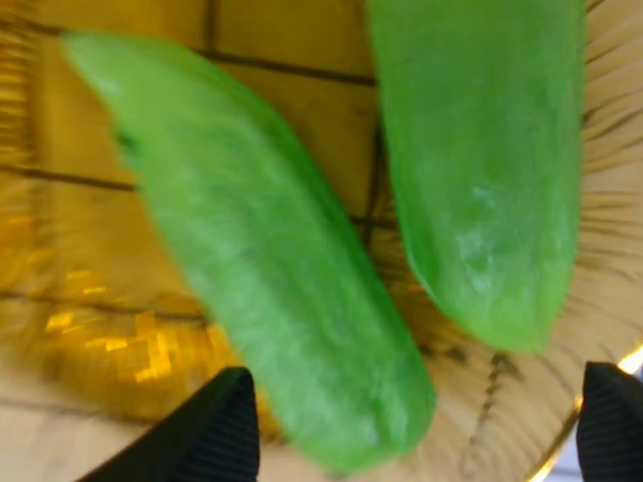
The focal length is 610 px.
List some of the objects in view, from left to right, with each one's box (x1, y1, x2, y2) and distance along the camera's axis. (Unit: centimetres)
- green cucumber: [64, 33, 435, 473], 13.8 cm
- green cucumber: [368, 0, 585, 352], 12.7 cm

